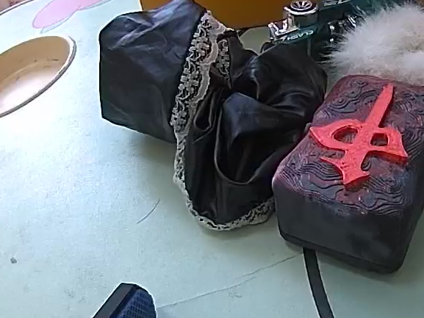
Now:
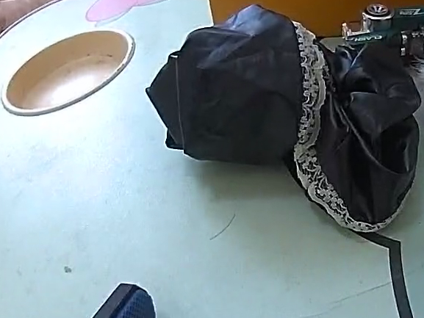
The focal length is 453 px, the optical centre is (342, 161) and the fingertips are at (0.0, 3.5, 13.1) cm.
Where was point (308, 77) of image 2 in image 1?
[189, 72]
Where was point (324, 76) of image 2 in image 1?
[213, 72]
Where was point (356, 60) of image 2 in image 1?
[255, 61]
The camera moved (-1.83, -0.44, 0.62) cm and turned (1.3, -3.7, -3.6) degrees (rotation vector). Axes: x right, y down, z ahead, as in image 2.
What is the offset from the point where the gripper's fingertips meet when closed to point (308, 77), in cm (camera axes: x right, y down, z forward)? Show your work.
Same point in image 1: (189, 72)
Lens distortion: too large to triangulate
Estimated depth ≈ 12.6 cm
Right of the camera = (x − centre x) × depth / focal length = (308 − 342) × 12.6 / 453 = -0.9 cm
Down from the camera = (y − centre y) × depth / focal length = (77 − 161) × 12.6 / 453 = -2.3 cm
Offset = (right, down, depth) − fingertips = (-0.9, -2.3, 12.6) − (0.0, 3.5, 13.1) = (-0.9, -5.8, -0.5) cm
Would the fingertips close on that exact spot? no
